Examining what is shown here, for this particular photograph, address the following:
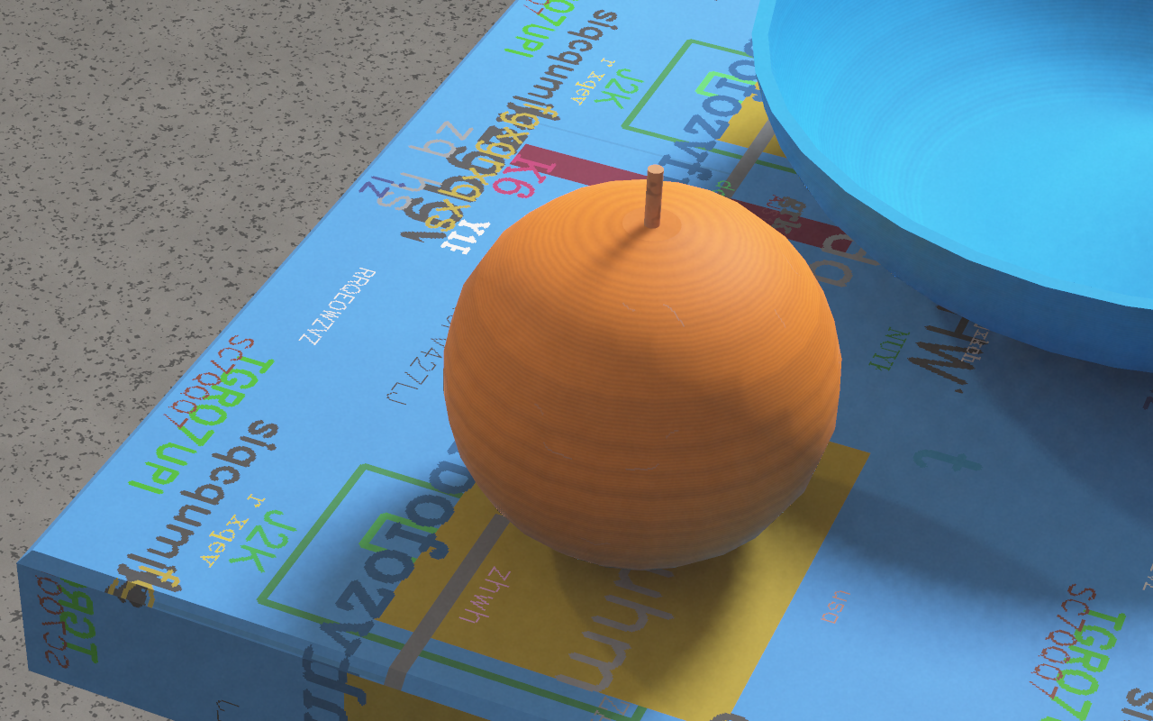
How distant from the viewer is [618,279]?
1.379ft

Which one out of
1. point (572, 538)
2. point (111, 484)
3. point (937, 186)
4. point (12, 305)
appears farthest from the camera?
point (12, 305)

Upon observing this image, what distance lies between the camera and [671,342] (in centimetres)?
41.6

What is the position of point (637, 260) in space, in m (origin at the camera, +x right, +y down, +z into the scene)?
(0.009, -0.015, 0.423)

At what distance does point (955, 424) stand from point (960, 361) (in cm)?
1.8

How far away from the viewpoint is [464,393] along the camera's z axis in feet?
1.418

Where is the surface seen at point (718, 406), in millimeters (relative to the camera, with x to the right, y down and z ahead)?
(21, 7, 418)

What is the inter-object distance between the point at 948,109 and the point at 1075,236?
44 mm

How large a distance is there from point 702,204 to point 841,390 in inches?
2.76

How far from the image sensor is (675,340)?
416mm

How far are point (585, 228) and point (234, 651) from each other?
8.8cm

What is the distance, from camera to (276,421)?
18.92 inches

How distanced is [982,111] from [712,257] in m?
0.147

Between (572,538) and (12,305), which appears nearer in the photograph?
(572,538)

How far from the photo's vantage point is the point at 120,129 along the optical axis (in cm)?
185.5

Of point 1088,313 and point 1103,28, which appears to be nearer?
point 1088,313

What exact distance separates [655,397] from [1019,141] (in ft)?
0.529

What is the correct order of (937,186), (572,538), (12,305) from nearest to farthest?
(572,538) < (937,186) < (12,305)

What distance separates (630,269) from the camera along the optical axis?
0.421 metres

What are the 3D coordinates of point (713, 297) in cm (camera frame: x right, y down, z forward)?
(2.1, -0.9, 42.0)

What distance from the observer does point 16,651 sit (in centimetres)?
145.9

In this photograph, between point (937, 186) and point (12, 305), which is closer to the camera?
point (937, 186)

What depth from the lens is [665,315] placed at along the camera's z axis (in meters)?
0.418
